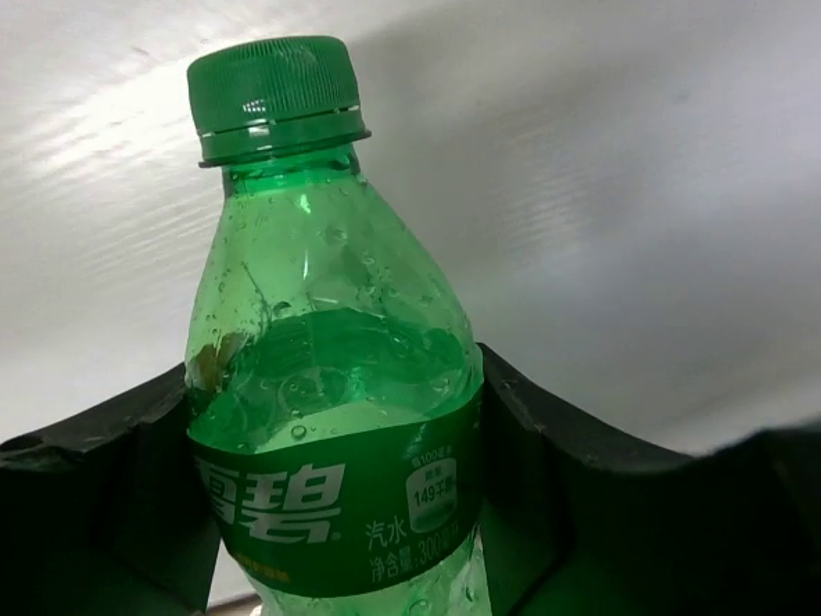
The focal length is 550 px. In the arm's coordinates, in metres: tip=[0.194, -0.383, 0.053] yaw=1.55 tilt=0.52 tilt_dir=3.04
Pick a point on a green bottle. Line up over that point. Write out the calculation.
Green bottle: pixel (336, 360)
Where the gripper would land: (355, 348)
Offset right in the image ≈ -0.003 m
Offset up in the image ≈ 0.027 m, ignoring height (the point only appears below the landing spot because of the viewpoint)
Image right, in the arm's axes = (cos(yaw), sin(yaw)) = (cos(1.55), sin(1.55)) = (0.021, 1.000)
Image up, in the arm's axes = (-sin(yaw), cos(yaw)) = (-1.000, 0.021)
Move = offset right × image right + offset up × image up = -0.003 × (0.021, 1.000) + 0.027 × (-1.000, 0.021) = (-0.027, -0.002) m
Goal = tip + move = (0.194, -0.383) + (-0.027, -0.002) = (0.167, -0.385) m
Distance to move = √((-0.027)² + (-0.002)²) = 0.027 m
Lined up before the move (within 0.02 m)? 0.027 ≥ 0.02, so no
